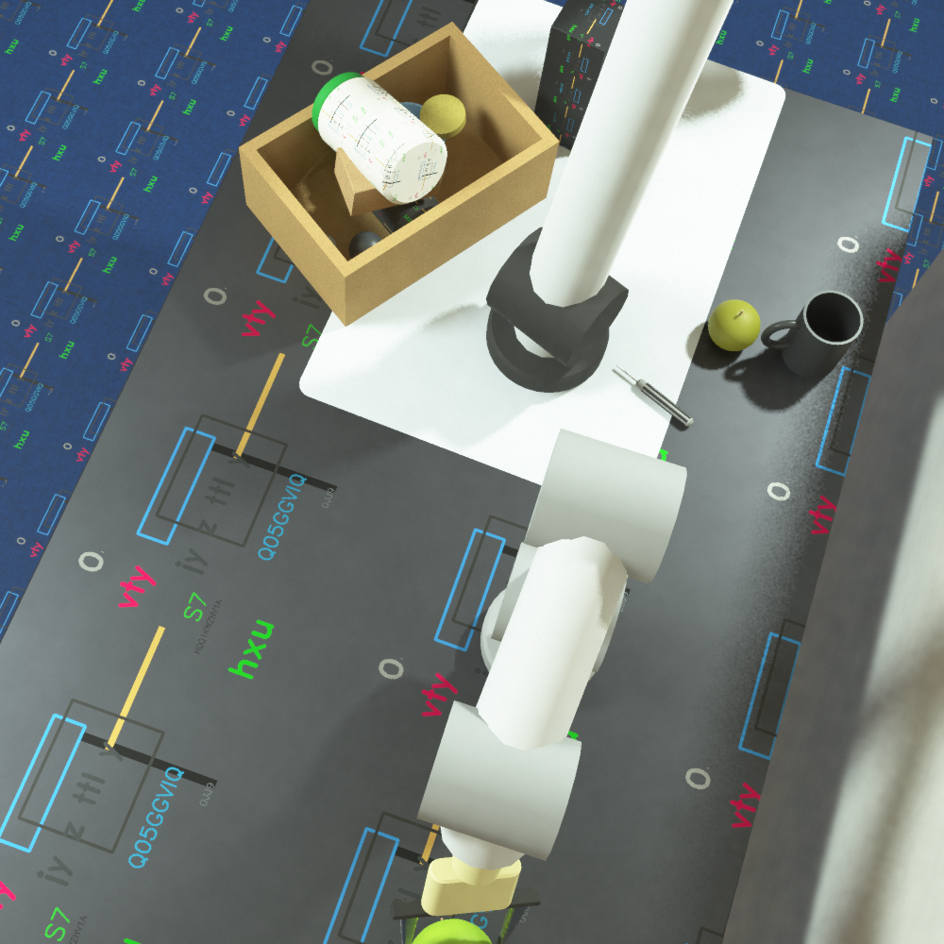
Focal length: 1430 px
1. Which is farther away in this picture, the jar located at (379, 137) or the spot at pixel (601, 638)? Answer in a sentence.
It would be the jar located at (379, 137).
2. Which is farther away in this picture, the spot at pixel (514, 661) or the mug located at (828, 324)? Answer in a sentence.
It would be the mug located at (828, 324).
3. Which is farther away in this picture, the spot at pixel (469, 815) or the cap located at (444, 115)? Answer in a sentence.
It would be the cap located at (444, 115).
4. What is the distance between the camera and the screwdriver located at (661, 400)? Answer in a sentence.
It's about 1.64 m away.
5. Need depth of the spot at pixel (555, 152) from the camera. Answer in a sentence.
I'd say 1.64 m.
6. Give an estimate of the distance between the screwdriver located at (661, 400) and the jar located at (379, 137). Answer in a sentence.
It comes to 0.43 m.
